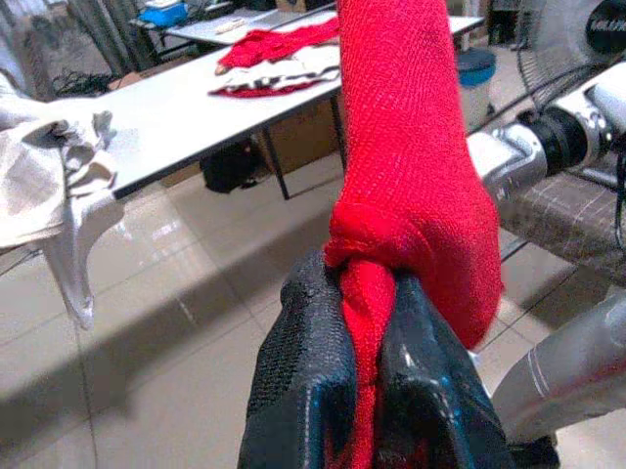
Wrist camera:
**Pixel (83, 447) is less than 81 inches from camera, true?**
Yep.

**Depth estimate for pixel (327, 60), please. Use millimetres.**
902

